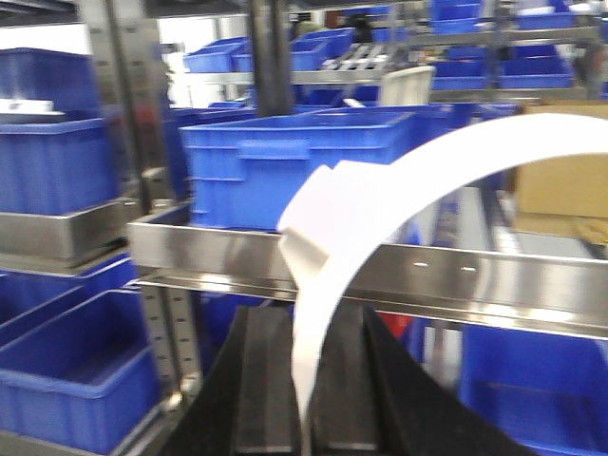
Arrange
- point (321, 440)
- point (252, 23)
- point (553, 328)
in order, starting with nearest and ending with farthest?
point (321, 440), point (553, 328), point (252, 23)

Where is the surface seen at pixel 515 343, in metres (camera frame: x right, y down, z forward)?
(0.476, 0.294, 1.069)

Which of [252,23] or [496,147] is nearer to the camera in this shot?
[496,147]

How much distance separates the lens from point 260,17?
119.9 centimetres

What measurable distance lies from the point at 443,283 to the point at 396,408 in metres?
0.544

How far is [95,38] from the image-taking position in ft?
2.596

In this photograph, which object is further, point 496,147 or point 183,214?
point 183,214

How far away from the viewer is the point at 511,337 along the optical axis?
107.3cm

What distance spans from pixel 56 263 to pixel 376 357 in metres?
0.782

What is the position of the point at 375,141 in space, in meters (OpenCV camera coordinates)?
(0.104, -0.103, 0.677)

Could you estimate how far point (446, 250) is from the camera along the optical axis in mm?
566

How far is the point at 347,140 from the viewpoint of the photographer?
0.669 m

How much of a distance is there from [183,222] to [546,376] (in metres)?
0.829

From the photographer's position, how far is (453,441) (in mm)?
68

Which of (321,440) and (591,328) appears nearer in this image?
(321,440)

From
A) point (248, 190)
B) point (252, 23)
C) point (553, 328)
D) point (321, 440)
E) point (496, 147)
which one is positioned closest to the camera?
point (321, 440)

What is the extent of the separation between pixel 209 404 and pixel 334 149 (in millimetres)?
615

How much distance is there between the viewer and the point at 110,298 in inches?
55.18

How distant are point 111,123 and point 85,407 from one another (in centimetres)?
57.9

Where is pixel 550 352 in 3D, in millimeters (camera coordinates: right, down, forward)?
(545, 310, 1050)

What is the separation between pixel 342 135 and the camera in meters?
0.665

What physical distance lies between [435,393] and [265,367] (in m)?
0.031

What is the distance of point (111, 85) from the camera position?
814 millimetres
